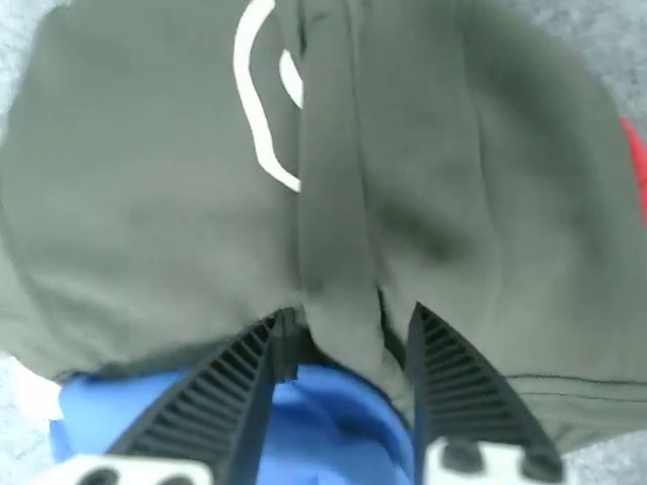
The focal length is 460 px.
<question>Hey, which is nearer the camera, the spot at pixel [568, 272] or the spot at pixel [160, 408]?</question>
<answer>The spot at pixel [160, 408]</answer>
<question>How far away from the viewer does the spot at pixel [624, 217] sit (centimetres)? A rough figure will do.</question>
<answer>16 cm</answer>
<question>Out of the spot at pixel [441, 87] and the spot at pixel [227, 419], which is closer in?</question>
<answer>The spot at pixel [227, 419]</answer>
<question>Identify the one closer to the camera: the spot at pixel [226, 161] or the spot at pixel [580, 468].</question>
<answer>The spot at pixel [226, 161]</answer>
<question>If you stretched a string from the spot at pixel [226, 161] straight to the spot at pixel [227, 419], how long would it be (centimetres)? A rough figure will do.</question>
<answer>10 cm</answer>
